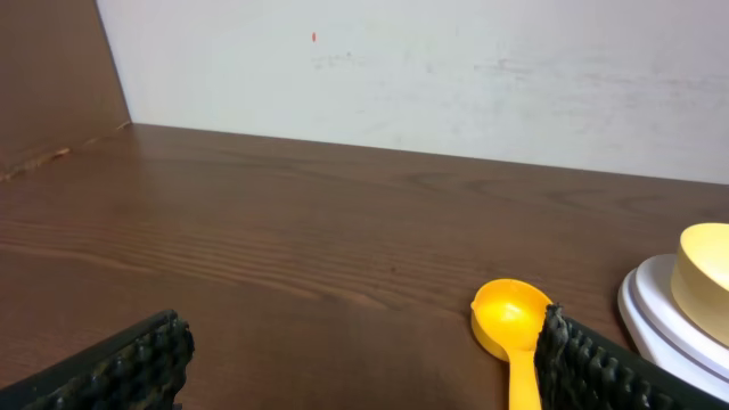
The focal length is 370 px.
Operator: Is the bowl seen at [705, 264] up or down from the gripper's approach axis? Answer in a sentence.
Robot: Move the gripper down.
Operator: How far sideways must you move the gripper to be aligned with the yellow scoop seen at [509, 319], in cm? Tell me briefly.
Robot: Just about 12.1 centimeters right.
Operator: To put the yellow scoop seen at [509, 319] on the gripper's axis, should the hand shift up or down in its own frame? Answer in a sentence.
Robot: Go down.
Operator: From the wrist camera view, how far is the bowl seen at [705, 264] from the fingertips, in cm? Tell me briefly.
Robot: About 28.4 centimeters from the bowl seen at [705, 264].
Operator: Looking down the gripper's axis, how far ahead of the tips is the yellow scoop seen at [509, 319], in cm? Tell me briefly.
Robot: Looks like 16.7 centimeters.
